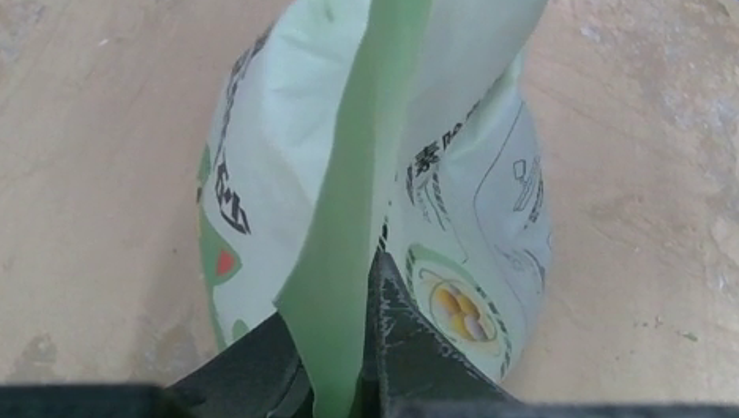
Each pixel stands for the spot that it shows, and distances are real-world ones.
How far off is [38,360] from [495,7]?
342 millimetres

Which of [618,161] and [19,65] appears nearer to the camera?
[618,161]

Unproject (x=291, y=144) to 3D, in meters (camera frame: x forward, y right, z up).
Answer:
(0.183, -0.021, 0.018)

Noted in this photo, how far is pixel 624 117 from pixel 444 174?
255 mm

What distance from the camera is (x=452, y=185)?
0.744ft

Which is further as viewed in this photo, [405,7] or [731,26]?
[731,26]

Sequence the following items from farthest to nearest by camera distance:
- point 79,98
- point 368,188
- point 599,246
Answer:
point 79,98, point 599,246, point 368,188

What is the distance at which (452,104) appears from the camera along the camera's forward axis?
0.675ft

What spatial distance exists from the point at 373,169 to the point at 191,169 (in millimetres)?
373

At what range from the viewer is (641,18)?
0.460 m

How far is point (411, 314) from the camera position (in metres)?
0.107

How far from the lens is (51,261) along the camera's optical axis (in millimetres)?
431

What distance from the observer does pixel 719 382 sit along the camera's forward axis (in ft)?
1.179

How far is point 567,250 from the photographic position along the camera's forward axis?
0.398 meters

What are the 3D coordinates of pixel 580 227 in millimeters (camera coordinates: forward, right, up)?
(403, 126, -11)

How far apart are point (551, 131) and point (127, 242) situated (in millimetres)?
277

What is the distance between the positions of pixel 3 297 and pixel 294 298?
1.291 feet

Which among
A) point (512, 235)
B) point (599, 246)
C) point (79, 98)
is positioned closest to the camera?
point (512, 235)

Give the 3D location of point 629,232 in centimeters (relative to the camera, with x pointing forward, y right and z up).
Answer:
(39.8, 15.4, -1.4)

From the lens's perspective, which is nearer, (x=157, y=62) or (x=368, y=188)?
(x=368, y=188)

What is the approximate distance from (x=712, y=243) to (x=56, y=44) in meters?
0.472

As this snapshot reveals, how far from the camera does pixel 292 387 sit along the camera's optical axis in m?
0.081

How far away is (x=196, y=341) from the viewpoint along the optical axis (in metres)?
0.400
